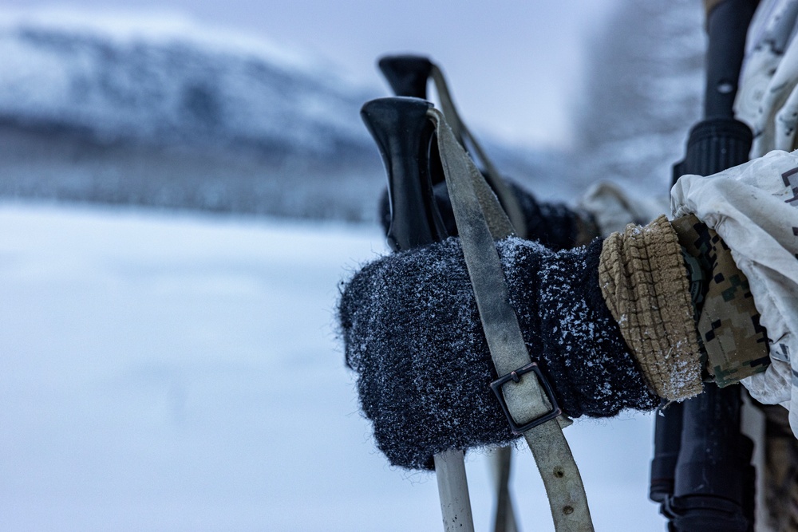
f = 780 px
(1) depth of the black wool mitten at (453, 352)
Answer in centimetres.
Solution: 42.9
(2) depth of the ski pole grip at (406, 168)
Answer in centimetres.
Solution: 49.1
(3) depth of the tan knit cuff
Answer in centimetres.
Solution: 39.5
